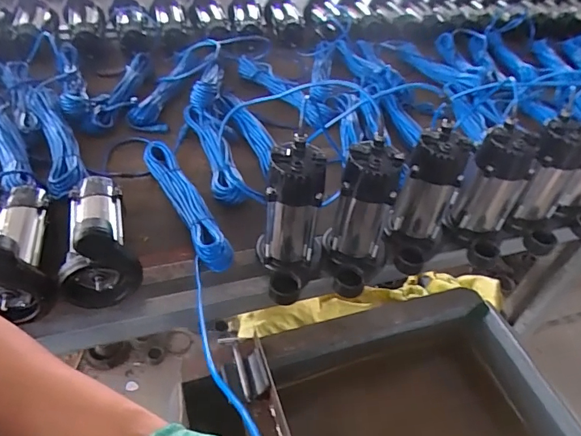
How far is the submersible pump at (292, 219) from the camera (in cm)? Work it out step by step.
Edge pixels: (296, 133), (285, 305)
Real size ≈ 28.6 cm
Size in the image = √((296 − 285)² + (305 − 133)²) = 172 px
Focal length ≈ 440 px
Depth = focal length × real size ÷ size in the image = 440 × 28.6 ÷ 172 = 73.2 cm
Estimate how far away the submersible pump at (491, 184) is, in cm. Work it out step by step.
Edge pixels: (522, 128), (469, 261)
Real size ≈ 26.6 cm
Size in the image = √((522 − 469)² + (261 − 128)²) = 143 px
Depth = focal length × real size ÷ size in the image = 440 × 26.6 ÷ 143 = 81.8 cm
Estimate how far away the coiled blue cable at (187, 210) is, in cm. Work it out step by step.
Edge pixels: (147, 142), (225, 269)
Real size ≈ 29.7 cm
Size in the image = √((225 − 147)² + (269 − 142)²) = 149 px
Depth = focal length × real size ÷ size in the image = 440 × 29.7 ÷ 149 = 87.7 cm
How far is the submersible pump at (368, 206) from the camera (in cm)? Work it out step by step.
Edge pixels: (377, 135), (343, 297)
Real size ≈ 27.4 cm
Size in the image = √((377 − 343)² + (297 − 135)²) = 166 px
Depth = focal length × real size ÷ size in the image = 440 × 27.4 ÷ 166 = 72.6 cm
